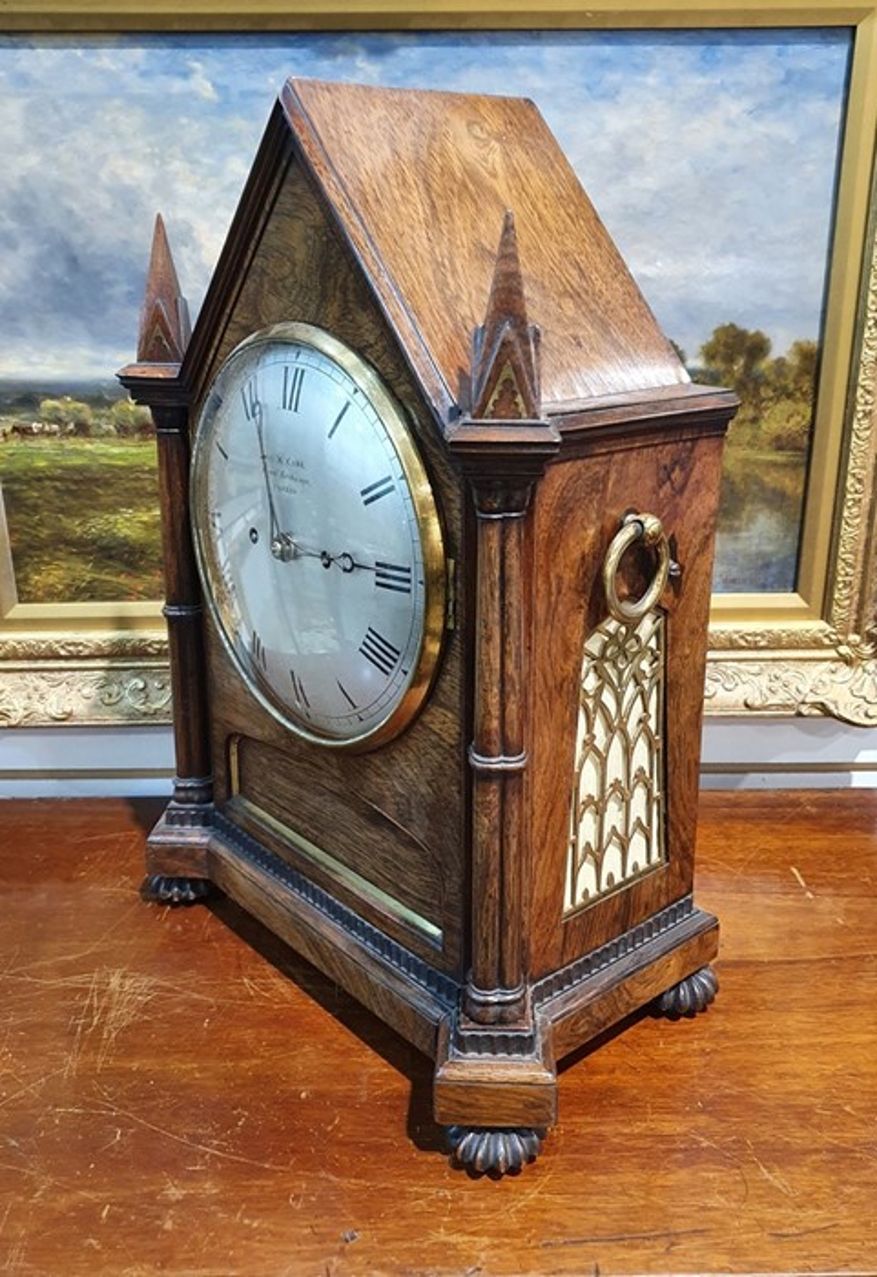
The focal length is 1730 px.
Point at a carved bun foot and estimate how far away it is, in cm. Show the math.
Location: (493, 1148)
Opposite edges: (449, 1146), (540, 1148)
Span in pixels = √((540 − 449)² + (1148 − 1146)²) = 91 px
True span ≈ 3.7 cm
Depth = focal length × true span / span in pixels = 1730 × 3.7 / 91 = 70.3 cm
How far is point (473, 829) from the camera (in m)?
0.699
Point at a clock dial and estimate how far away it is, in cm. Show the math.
Location: (318, 539)
Opposite edges: (274, 327), (361, 743)
Span in pixels = √((361 − 274)² + (743 − 327)²) = 425 px
True span ≈ 18.1 cm
Depth = focal length × true span / span in pixels = 1730 × 18.1 / 425 = 73.7 cm
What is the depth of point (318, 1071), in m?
0.759
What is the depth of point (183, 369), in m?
0.813
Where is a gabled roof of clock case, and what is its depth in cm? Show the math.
Location: (453, 230)
Opposite edges: (274, 117), (686, 376)
Span in pixels = √((686 − 274)² + (376 − 117)²) = 487 px
True span ≈ 20.3 cm
Depth = focal length × true span / span in pixels = 1730 × 20.3 / 487 = 72.1 cm
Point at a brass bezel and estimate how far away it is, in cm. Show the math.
Location: (423, 529)
Opposite edges: (303, 325), (372, 748)
Span in pixels = √((372 − 303)² + (748 − 325)²) = 429 px
True span ≈ 17.2 cm
Depth = focal length × true span / span in pixels = 1730 × 17.2 / 429 = 69.4 cm
